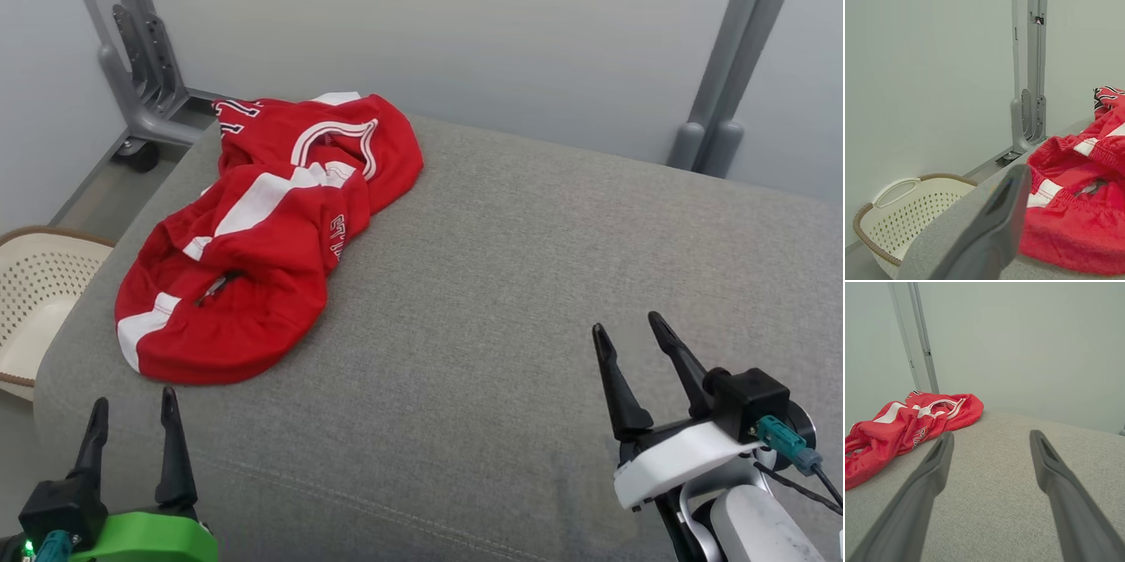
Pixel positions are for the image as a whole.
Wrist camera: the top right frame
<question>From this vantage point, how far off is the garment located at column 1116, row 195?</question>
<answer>29.0 centimeters</answer>
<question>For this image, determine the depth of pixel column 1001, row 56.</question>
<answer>87.9 centimeters</answer>
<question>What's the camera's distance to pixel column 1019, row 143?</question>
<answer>101.7 centimeters</answer>
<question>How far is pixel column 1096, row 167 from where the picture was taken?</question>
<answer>30.2 centimeters</answer>
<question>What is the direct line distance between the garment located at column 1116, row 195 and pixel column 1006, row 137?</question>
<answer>72.0 centimeters</answer>
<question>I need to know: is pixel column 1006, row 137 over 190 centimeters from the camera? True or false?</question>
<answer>false</answer>
